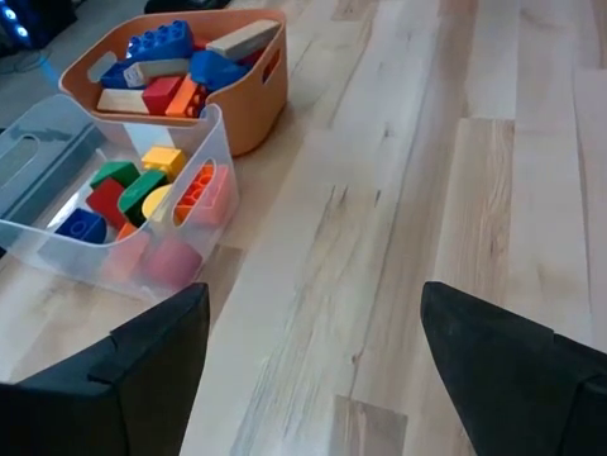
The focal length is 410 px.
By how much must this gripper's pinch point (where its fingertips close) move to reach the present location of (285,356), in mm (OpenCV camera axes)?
(-15, 60, 145)

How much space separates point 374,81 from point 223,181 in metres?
0.214

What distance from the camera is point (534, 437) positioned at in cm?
6.9

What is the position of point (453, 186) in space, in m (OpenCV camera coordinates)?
(0.114, -0.032, 0.323)

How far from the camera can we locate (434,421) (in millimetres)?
220

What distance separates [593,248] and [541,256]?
0.032 metres

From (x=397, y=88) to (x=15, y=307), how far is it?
397 mm

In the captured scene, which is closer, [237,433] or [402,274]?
[237,433]

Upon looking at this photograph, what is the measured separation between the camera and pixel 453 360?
0.093 meters

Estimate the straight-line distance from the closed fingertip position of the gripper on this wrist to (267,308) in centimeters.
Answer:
17.4

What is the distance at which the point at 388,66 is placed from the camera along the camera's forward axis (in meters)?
0.445

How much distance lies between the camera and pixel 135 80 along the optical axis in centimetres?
37.4

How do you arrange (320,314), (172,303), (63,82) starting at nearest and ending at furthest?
(172,303), (320,314), (63,82)

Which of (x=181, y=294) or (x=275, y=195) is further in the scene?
(x=275, y=195)

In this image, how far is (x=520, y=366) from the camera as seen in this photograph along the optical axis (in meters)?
0.072

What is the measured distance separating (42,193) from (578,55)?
527 mm

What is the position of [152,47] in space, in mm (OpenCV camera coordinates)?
(-148, -176, 390)

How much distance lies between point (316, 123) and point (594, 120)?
9.06 inches

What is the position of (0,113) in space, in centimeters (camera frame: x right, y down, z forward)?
(-201.2, -76.1, 257.5)

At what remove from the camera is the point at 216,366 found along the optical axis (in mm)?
256

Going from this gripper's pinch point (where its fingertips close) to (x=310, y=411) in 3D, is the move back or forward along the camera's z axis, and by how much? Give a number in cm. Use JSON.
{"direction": "forward", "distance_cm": 12.2}

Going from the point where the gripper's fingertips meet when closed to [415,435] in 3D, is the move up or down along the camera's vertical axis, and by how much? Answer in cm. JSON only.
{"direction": "down", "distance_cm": 8.9}

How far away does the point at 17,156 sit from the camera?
34.7 centimetres

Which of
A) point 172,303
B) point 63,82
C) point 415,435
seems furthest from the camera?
point 63,82

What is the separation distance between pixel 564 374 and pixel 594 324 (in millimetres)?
221

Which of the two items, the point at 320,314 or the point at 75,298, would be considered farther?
the point at 75,298

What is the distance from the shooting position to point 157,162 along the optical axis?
13.26 inches
